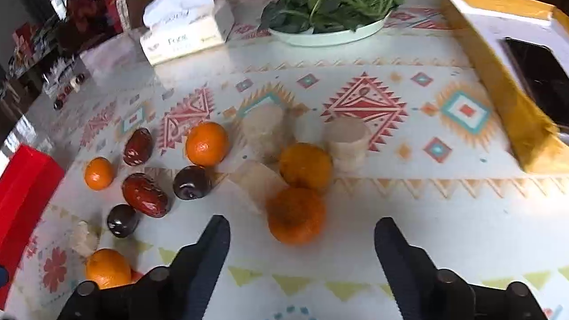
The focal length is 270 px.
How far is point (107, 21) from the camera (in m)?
2.59
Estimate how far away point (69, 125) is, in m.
0.35
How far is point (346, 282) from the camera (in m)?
0.14
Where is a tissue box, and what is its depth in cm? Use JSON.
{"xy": [173, 39], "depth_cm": 34.9}
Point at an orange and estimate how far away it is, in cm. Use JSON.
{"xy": [296, 212], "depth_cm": 14.0}
